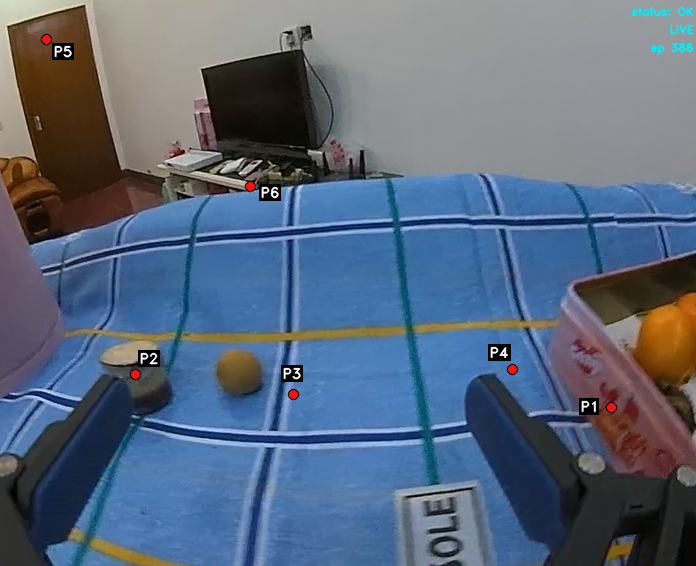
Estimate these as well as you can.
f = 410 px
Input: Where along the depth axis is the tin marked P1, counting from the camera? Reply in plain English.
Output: Maybe 0.162 m.
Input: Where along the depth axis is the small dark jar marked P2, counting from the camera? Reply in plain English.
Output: Maybe 0.193 m.
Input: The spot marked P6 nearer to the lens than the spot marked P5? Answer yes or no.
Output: yes
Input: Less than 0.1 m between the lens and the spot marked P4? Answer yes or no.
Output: no
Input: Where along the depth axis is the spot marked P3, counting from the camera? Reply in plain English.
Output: Its depth is about 0.220 m.
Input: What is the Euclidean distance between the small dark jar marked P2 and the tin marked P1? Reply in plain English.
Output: I'd say 0.249 m.
